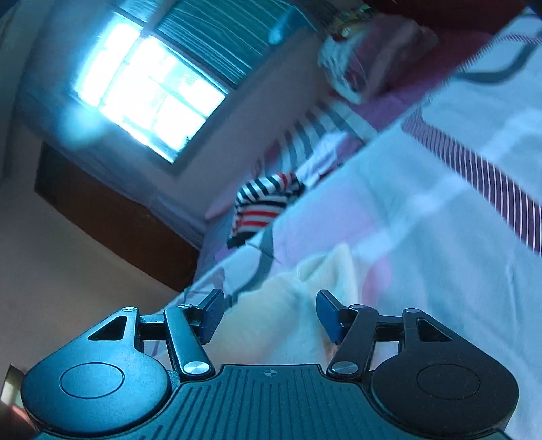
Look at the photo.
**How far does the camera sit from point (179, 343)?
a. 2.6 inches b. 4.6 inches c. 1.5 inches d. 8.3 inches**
a

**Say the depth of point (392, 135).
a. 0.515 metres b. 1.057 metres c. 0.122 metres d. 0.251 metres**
d

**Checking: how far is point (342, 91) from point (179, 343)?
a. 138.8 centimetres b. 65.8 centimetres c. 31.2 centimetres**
a

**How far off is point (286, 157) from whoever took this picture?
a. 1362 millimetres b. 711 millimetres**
a

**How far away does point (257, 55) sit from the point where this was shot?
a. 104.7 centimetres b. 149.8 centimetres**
b

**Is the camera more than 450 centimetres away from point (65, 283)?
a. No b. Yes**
a

